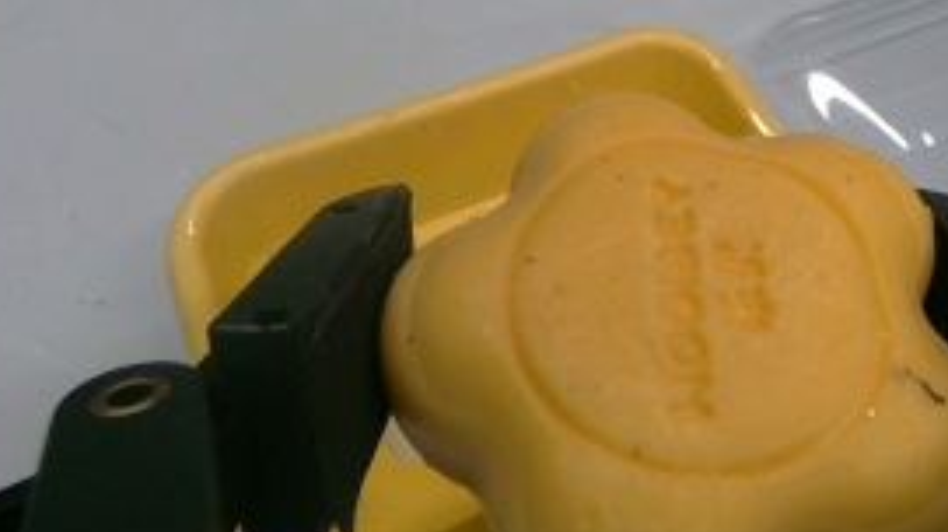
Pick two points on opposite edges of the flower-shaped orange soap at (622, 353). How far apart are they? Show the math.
Real span ≈ 5.3 cm
Endpoints: (386, 359), (942, 345)
Span in the image = √((942 - 386)² + (359 - 345)²) = 556 px
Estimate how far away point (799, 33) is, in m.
0.235
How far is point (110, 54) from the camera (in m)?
0.207
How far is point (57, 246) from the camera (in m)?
0.179
